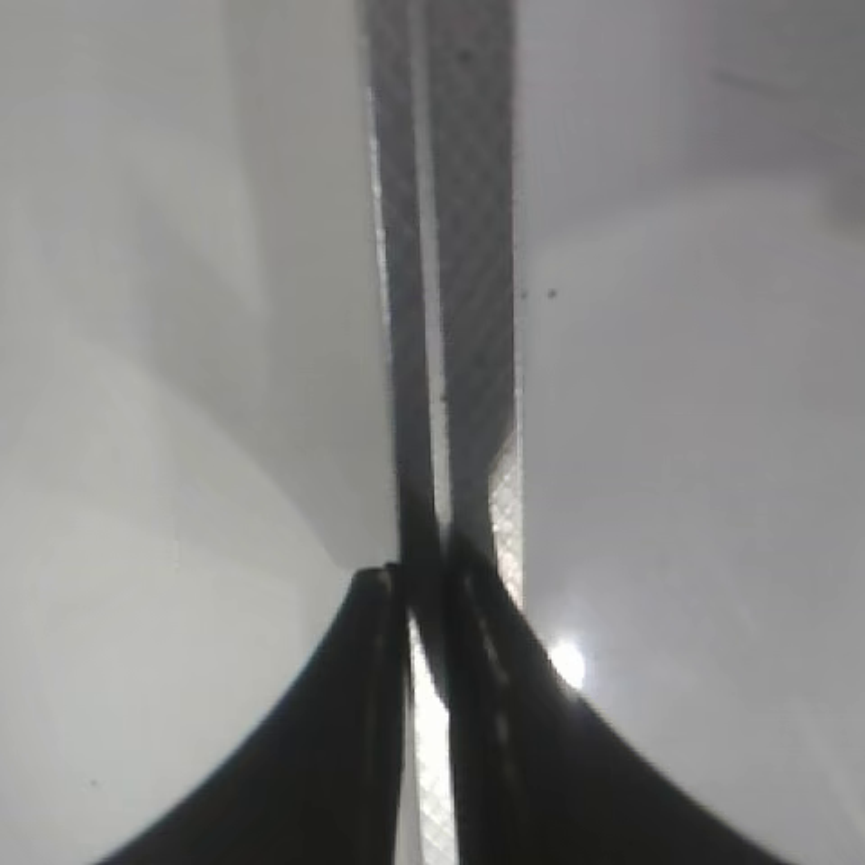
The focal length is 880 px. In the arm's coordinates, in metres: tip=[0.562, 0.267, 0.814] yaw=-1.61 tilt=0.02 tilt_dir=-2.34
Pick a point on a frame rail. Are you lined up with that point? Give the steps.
Frame rail: pixel (455, 273)
Spot straight below the gripper: (429, 624)
Gap right in the image: about 0.002 m
Gap up in the image: about 0.051 m
Image right, in the arm's axes = (cos(yaw), sin(yaw)) = (cos(-1.61), sin(-1.61)) = (-0.039, -0.999)
Image up, in the arm's axes = (-sin(yaw), cos(yaw)) = (0.999, -0.039)
Move = gap right * image right + gap up * image up = 0.002 * (-0.039, -0.999) + 0.051 * (0.999, -0.039) = (0.051, -0.004) m
New position = tip + move = (0.562, 0.267) + (0.051, -0.004) = (0.613, 0.263) m
Length of the move = sqrt(0.051^2 + (-0.004)^2) = 0.051 m
Lined up (within 0.02 m)? 0.051 >= 0.02, so no
